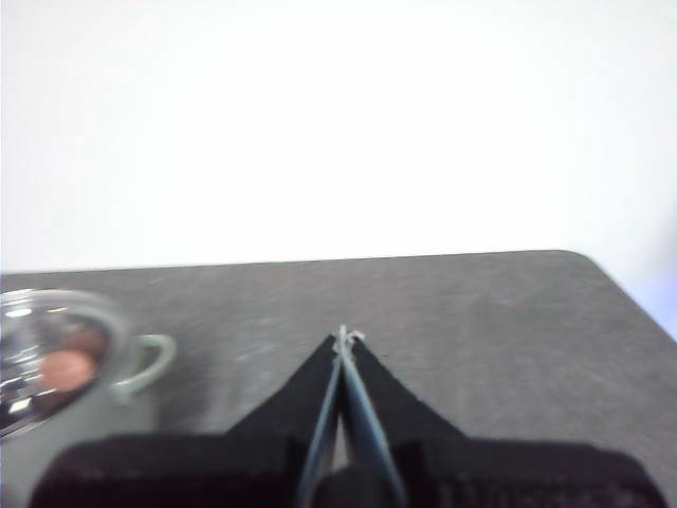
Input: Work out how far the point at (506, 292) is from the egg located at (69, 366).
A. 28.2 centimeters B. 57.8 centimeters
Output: B. 57.8 centimeters
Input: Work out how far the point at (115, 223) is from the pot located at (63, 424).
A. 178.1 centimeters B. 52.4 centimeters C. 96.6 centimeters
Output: B. 52.4 centimeters
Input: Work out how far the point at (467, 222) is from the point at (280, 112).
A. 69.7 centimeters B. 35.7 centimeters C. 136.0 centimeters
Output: B. 35.7 centimeters
